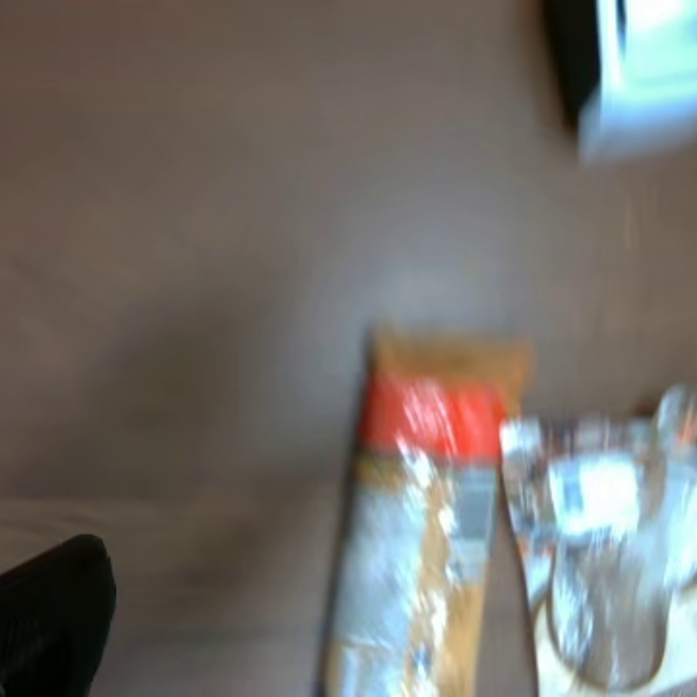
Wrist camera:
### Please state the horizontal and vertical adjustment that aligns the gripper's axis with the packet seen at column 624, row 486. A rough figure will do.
right 0.11 m / down 0.16 m

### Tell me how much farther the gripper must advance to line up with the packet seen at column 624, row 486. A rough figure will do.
0.22 m

